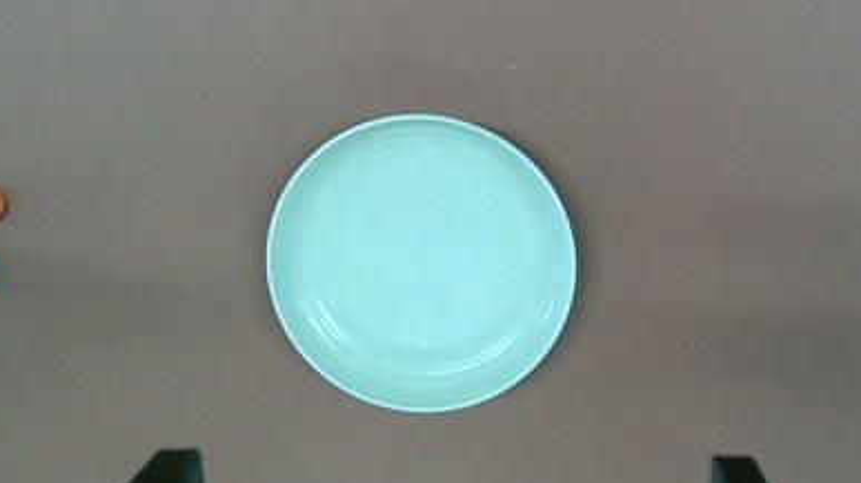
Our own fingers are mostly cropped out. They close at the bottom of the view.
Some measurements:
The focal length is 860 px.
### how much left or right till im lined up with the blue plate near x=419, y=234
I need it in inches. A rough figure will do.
left by 2 in

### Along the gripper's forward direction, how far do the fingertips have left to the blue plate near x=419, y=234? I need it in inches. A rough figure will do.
16 in

